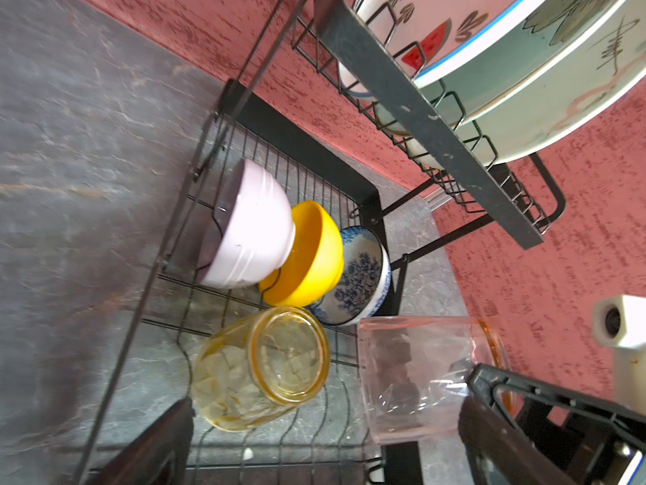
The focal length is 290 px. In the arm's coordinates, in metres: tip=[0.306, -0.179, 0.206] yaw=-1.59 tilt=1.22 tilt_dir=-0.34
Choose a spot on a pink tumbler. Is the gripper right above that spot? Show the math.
Pink tumbler: pixel (411, 376)
Going straight down, the gripper lands at: (155, 452)
Gap right in the picture ≈ 0.101 m
Gap up in the picture ≈ 0.033 m
Picture right, in the arm's axes = (cos(yaw), sin(yaw)) = (cos(-1.59), sin(-1.59)) = (-0.019, -1.000)
Picture up, in the arm's axes = (-sin(yaw), cos(yaw)) = (1.000, -0.019)
Move = gap right × picture right + gap up × picture up = 0.101 × (-0.019, -1.000) + 0.033 × (1.000, -0.019) = (0.031, -0.102) m
Target = tip + move = (0.306, -0.179) + (0.031, -0.102) = (0.337, -0.281) m
Length of the move = √(0.031² + (-0.102)²) = 0.107 m
Lined up (within 0.02 m)? 0.107 ≥ 0.02, so no
